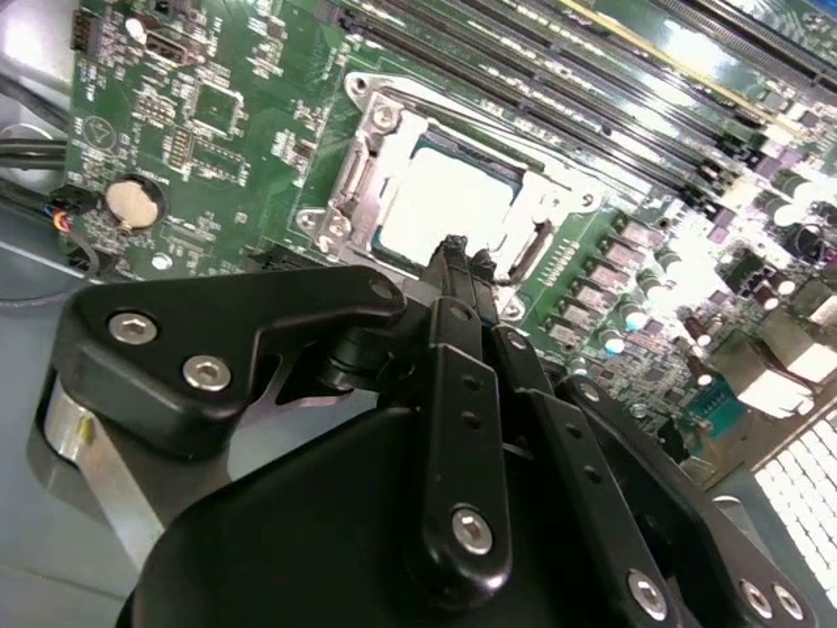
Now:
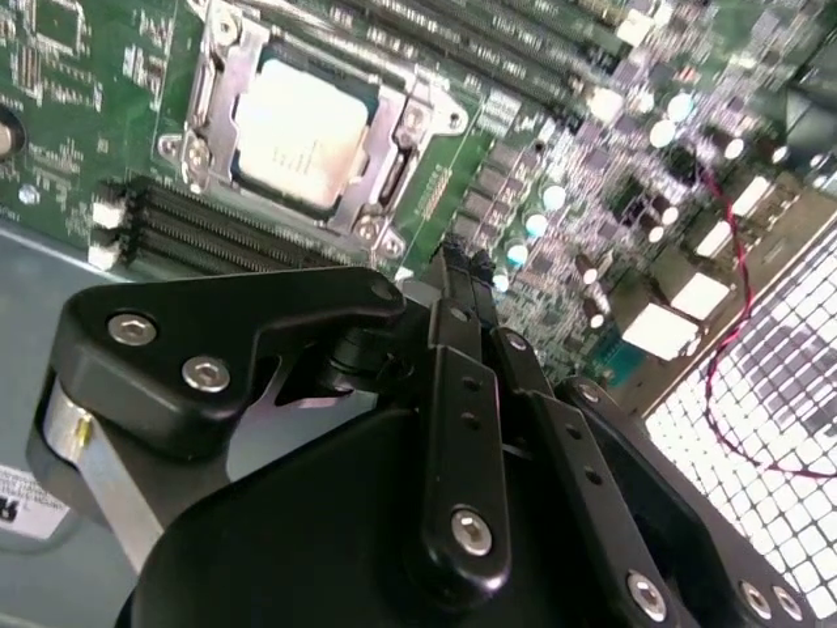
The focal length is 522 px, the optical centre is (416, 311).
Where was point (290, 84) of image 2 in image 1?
[441, 168]
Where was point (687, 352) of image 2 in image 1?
[799, 413]
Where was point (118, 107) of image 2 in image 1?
[261, 184]
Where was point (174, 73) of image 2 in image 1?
[322, 155]
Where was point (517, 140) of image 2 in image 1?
[643, 217]
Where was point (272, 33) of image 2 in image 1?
[429, 123]
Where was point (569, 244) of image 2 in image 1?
[680, 308]
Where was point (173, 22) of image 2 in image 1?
[329, 111]
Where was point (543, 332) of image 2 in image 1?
[646, 387]
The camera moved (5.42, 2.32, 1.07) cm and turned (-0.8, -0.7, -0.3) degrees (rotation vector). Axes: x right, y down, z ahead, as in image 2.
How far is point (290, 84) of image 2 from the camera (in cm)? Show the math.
Match in image 1: (441, 168)
Lens distortion: small
Without the rotation = (441, 168) rotated by (0.8, 0.7, 0.3) degrees = (448, 160)
Disparity in x = 448 - 290 = 158 px
Pixels from centre = 448 - 416 = 32 px
Depth = (focal length * move right - pixels from centre * move ahead) / disparity = (522 * 5.42 - 32 * 1.07) / 158 = (2829.24 - 34.24) / 158 = 2795 / 158 = 17.7 cm
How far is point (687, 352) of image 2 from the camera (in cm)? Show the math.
Match in image 1: (799, 413)
Lens distortion: small
Without the rotation = (799, 413) rotated by (0.8, 0.7, 0.3) degrees = (807, 408)
Disparity in x = 807 - 687 = 120 px
Pixels from centre = 807 - 416 = 391 px
Depth = (focal length * move right - pixels from centre * move ahead) / disparity = (522 * 5.42 - 391 * 1.07) / 120 = (2829.24 - 418.37) / 120 = 2410.87 / 120 = 20.1 cm
